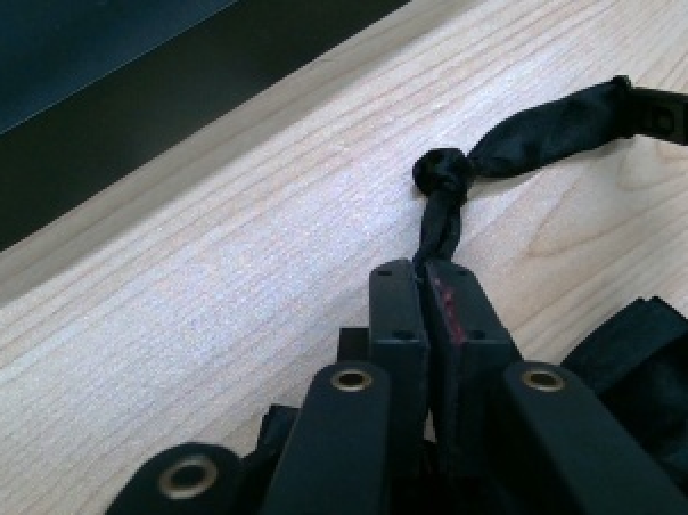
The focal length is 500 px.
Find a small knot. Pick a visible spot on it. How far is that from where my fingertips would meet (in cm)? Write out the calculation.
Where the fingertips would meet: at (411, 306), depth ≈ 11.4 cm
Small knot: at (445, 172), depth ≈ 11.7 cm
Forward = object depth − fingertip depth = 11.7 − 11.4 = 0.3 cm
Right of the fingertips ≈ 0.8 cm
Down from the fingertips ≈ -3.1 cm
Total distance = √(forward² + right² + down²) = √(0.3² + 0.8² + (-3.1)²) = 3.2 cm
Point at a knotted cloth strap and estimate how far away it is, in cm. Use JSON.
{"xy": [673, 399], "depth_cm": 8.4}
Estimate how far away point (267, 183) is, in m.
0.128
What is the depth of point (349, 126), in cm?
13.4
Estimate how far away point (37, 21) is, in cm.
14.8
